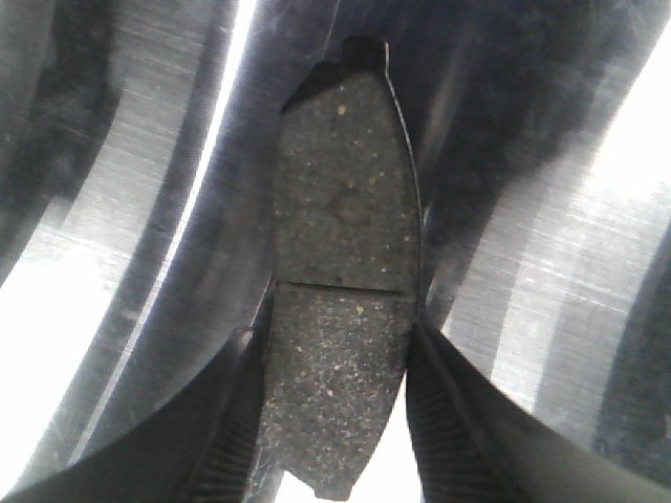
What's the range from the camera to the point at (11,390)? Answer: approx. 15.1 centimetres
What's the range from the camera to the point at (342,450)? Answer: approx. 12.5 centimetres
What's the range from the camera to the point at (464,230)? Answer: approx. 12.8 centimetres
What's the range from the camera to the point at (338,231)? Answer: approx. 11.3 centimetres
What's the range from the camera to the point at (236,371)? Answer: approx. 9.1 centimetres
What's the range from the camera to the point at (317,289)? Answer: approx. 11.6 centimetres
